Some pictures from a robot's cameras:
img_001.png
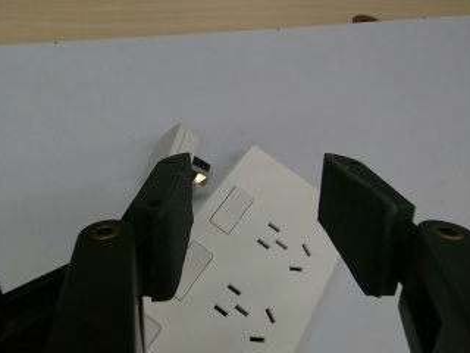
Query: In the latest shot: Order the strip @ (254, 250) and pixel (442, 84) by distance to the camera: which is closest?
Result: The strip @ (254, 250).
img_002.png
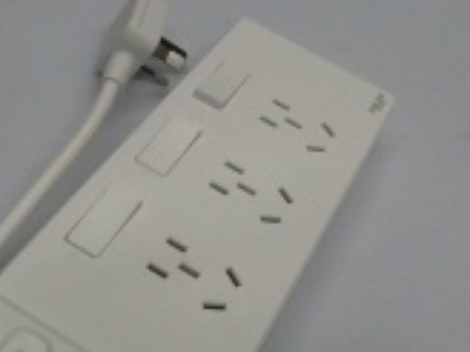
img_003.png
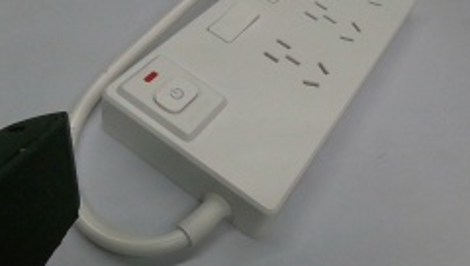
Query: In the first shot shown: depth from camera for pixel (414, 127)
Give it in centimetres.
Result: 29.2 cm.
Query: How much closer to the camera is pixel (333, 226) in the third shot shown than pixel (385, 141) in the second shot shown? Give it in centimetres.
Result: 11.9 cm.
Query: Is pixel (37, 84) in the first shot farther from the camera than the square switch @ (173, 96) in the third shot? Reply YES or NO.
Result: YES.
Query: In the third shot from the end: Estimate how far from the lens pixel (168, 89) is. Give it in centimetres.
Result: 25.1 cm.
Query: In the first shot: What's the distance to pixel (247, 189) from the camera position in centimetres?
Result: 20.0 cm.
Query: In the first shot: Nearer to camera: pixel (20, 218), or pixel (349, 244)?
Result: Pixel (349, 244).
